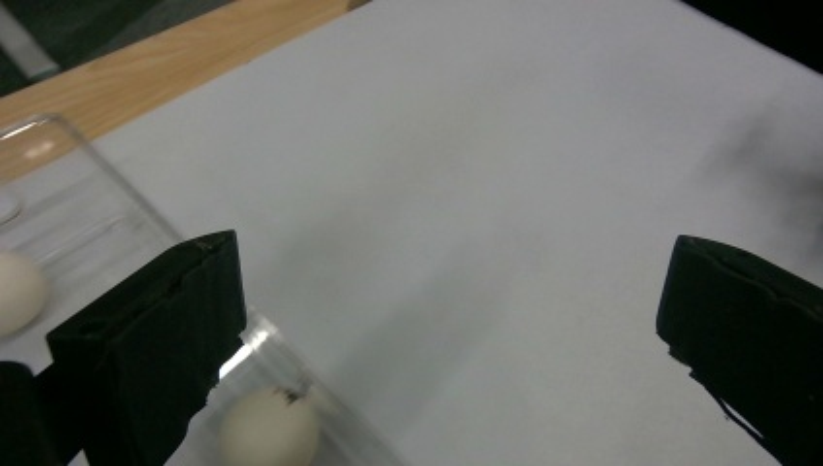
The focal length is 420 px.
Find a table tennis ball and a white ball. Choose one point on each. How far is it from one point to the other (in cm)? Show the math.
Table tennis ball: at (270, 432), depth ≈ 16.6 cm
White ball: at (24, 286), depth ≈ 19.2 cm
Offset across the image ≈ 13.4 cm
Depth offset = 19.2 - 16.6 = 2.6 cm
Total distance = sqrt(offset across the image^2 + depth offset^2) = sqrt(13.4^2 + 2.6^2) = 13.6 cm
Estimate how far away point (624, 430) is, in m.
0.22
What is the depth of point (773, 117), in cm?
37.1
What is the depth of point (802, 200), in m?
0.32
